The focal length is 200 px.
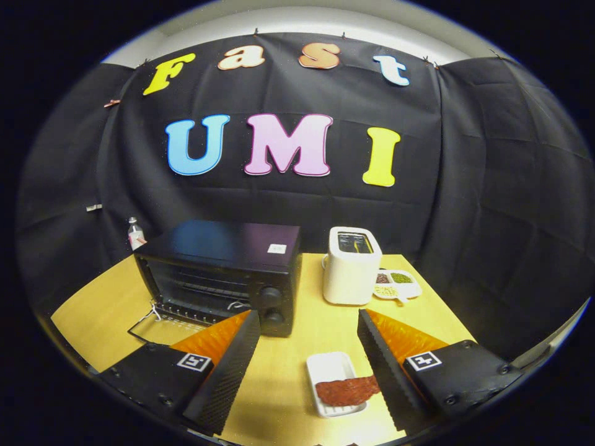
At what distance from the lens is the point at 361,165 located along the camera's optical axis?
2.729 feet

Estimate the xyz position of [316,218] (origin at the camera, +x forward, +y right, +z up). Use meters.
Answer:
(0.892, 0.083, 0.024)

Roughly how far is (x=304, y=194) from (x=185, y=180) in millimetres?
557

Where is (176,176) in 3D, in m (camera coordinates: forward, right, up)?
(0.807, -0.565, 0.255)

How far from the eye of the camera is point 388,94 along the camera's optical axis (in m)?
0.72

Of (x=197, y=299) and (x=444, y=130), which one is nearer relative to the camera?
(x=197, y=299)

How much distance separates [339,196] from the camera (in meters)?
0.87

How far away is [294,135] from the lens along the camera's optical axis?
788mm

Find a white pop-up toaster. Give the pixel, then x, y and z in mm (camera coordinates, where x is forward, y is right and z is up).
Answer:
[351, 266], at (424, 118, -110)

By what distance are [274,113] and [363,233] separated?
67.4cm

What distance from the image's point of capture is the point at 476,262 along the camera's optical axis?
67.2cm

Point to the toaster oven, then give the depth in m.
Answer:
(221,272), 0.296 m

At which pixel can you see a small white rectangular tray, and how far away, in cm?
(330, 371), 23.3 cm

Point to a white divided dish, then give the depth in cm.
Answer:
(399, 284), 49.1 cm

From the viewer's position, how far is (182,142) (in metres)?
0.76

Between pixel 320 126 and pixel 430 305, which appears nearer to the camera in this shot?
pixel 430 305

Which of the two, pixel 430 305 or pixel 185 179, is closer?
pixel 430 305

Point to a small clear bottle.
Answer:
(135, 233)

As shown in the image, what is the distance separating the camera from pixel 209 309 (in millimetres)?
365

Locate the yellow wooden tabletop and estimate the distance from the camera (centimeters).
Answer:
(289, 365), 26.4 centimeters

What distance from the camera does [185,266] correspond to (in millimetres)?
297

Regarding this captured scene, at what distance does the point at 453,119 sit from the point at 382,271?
99.6cm

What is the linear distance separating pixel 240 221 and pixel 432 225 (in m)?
0.97
